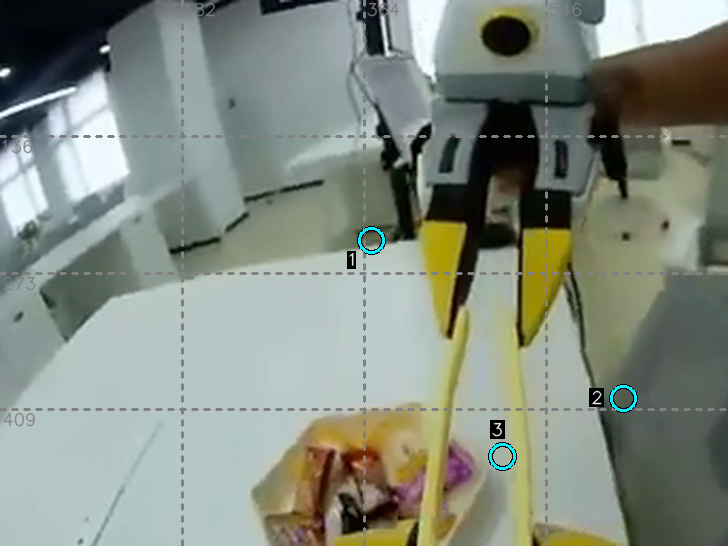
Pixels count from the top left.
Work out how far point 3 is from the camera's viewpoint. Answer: approximately 1.2 ft
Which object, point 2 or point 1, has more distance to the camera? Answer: point 1
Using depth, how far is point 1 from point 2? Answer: approximately 8.6 ft
